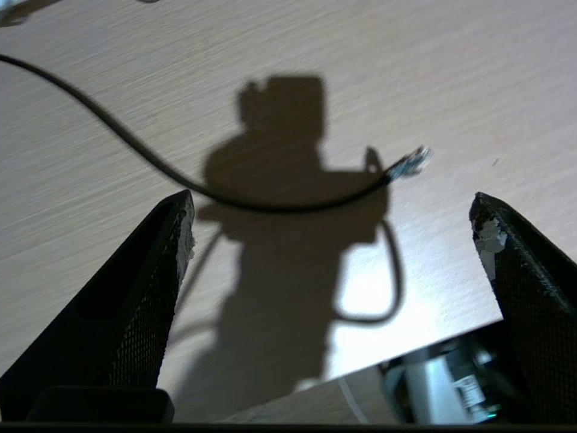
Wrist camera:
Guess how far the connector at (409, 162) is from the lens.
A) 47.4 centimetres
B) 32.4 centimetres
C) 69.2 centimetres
B) 32.4 centimetres
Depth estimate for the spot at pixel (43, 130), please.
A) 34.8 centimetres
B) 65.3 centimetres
A) 34.8 centimetres
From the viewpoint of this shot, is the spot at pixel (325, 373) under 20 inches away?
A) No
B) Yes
B) Yes
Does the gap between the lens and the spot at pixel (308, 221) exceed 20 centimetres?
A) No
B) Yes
B) Yes
